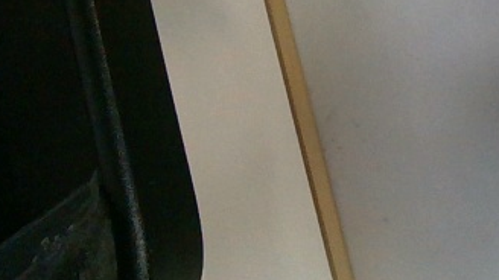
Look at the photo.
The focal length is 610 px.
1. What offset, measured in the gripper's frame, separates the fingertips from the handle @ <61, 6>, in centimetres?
Left: 4.8 cm; up: 3.3 cm; forward: 0.7 cm.
